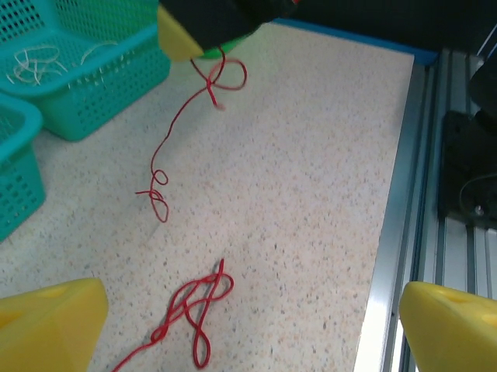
Lining my fingers up with the teal basket located at (21, 186) takes a sideways move of 0.219 m to the left.
